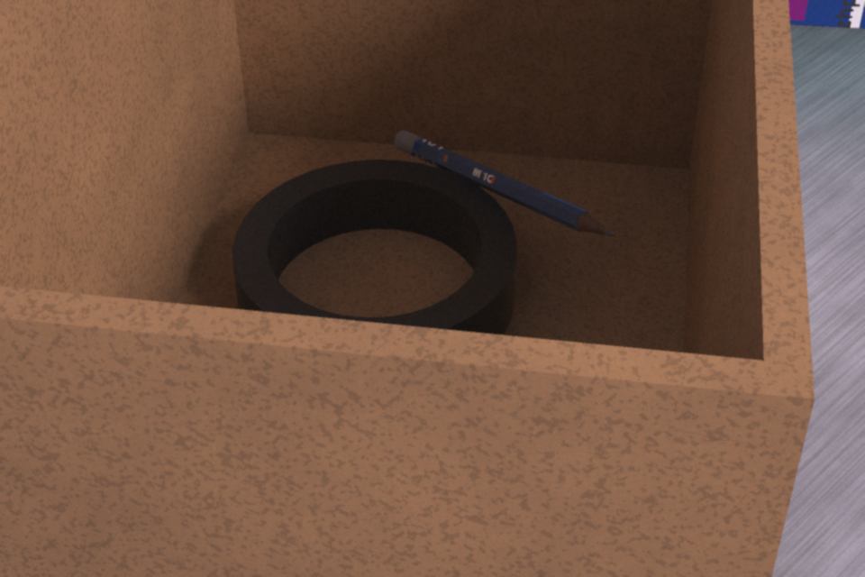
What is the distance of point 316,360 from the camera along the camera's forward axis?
270 mm

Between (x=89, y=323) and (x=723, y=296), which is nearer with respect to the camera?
(x=89, y=323)

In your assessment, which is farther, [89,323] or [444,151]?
[444,151]

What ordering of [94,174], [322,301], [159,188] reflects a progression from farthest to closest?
[322,301]
[159,188]
[94,174]

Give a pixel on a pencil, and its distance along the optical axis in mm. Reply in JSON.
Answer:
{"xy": [500, 184], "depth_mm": 528}

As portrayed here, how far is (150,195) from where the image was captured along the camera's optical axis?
48.5 cm

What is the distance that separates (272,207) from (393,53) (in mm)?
86

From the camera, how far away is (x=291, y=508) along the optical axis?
0.30 metres

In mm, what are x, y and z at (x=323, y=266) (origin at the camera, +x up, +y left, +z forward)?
(8, 41, 542)

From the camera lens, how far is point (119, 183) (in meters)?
0.45

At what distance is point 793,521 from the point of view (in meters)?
0.45

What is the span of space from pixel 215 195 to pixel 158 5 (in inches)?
4.21

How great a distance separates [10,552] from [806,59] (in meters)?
0.45

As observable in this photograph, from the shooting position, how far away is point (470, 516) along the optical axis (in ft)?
0.96

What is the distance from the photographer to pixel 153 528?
31.2 cm

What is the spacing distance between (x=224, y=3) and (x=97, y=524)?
287mm

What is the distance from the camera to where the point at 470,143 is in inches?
23.34

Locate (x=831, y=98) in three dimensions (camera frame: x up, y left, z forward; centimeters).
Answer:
(8.2, -17.2, 62.7)
